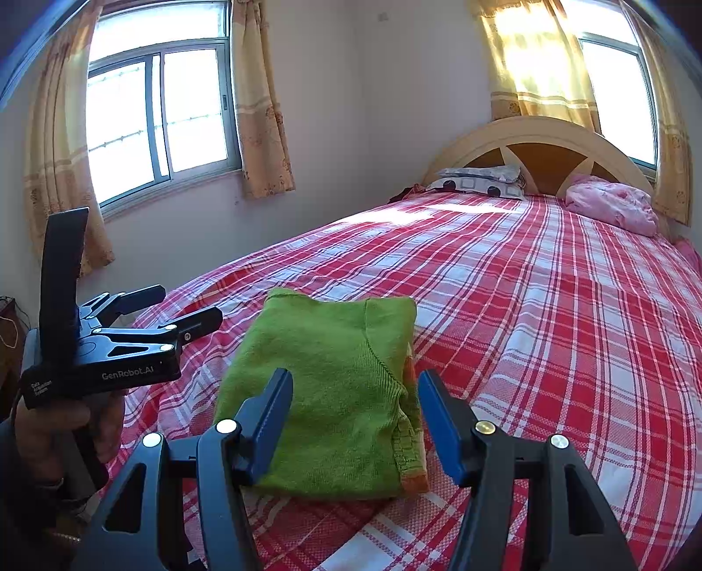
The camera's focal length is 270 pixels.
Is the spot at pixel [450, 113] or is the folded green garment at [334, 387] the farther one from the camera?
the spot at pixel [450, 113]
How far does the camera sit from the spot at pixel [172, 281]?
123.6 cm
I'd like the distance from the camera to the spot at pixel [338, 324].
33.1 cm
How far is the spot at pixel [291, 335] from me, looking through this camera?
29.4 cm
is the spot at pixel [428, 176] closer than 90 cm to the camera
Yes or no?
no
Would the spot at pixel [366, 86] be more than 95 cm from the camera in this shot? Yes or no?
yes
